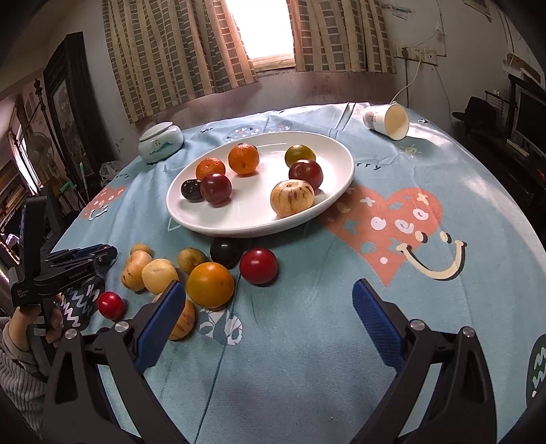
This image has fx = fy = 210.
Carrying the paper cup to the white plate at column 247, row 214 means a horizontal move to the left in the frame.
Left/right direction to push the red fruit at column 258, row 265 to the paper cup: right.
Relative to the red fruit at column 258, row 265, the paper cup in camera depth is farther.
direction to move the large orange at column 209, row 286 to reach the paper cup, left or right: right
Compared with the large orange at column 209, row 286, the white plate at column 247, row 214 is, in distance from the camera, farther.
The way the white plate at column 247, row 214 must go, vertically in the frame, to land at the large orange at column 209, row 286 is down.
Toward the white plate at column 247, row 214, the paper cup must move in the image in this vertical direction: down.
